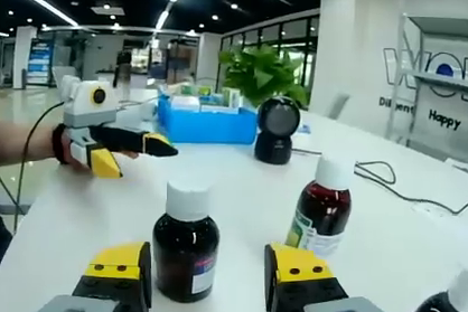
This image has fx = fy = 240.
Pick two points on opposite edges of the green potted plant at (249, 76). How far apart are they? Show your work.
Actual size ≈ 26.0 cm
Edges: (225, 76), (295, 76)
Size in pixels = 295 − 225 = 70 px
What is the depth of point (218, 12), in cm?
536.0
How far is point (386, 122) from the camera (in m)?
2.300
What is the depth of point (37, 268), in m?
0.136
